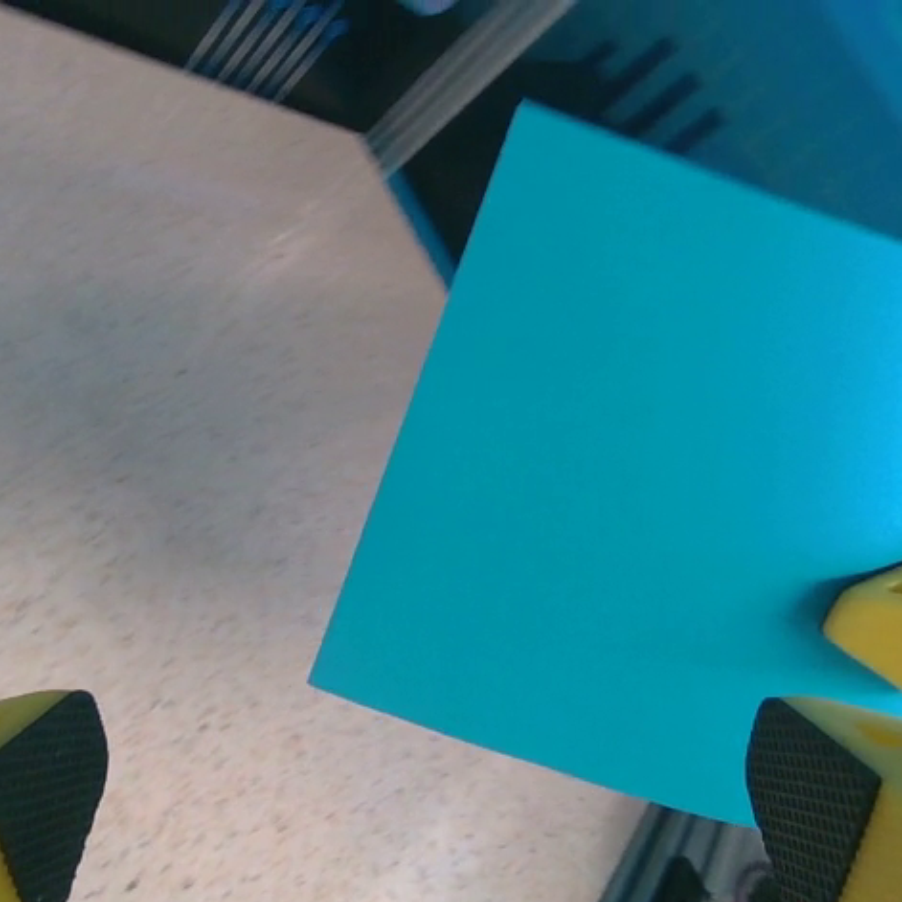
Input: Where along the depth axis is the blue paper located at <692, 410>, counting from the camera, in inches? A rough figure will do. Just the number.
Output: 7
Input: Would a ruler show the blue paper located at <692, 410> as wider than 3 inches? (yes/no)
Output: yes
